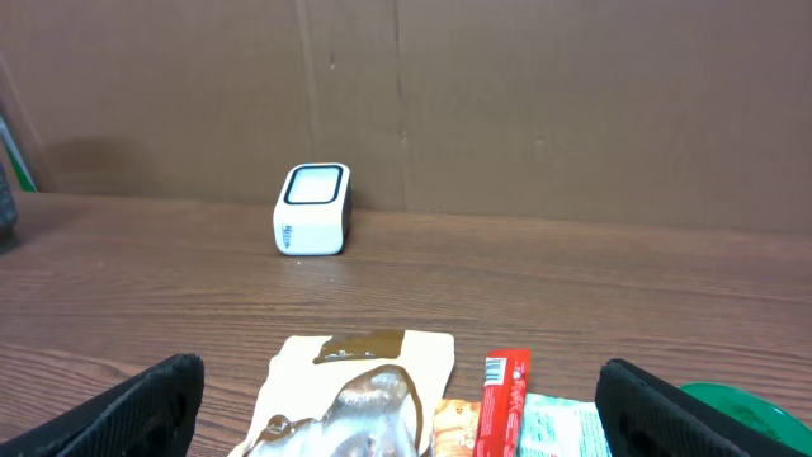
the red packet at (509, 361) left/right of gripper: right
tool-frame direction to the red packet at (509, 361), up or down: down
